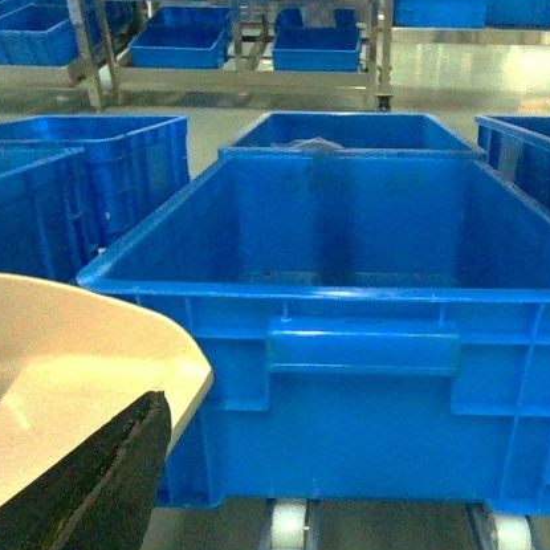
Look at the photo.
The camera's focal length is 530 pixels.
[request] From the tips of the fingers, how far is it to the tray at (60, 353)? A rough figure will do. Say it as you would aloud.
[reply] Two hundred fifty-one millimetres.
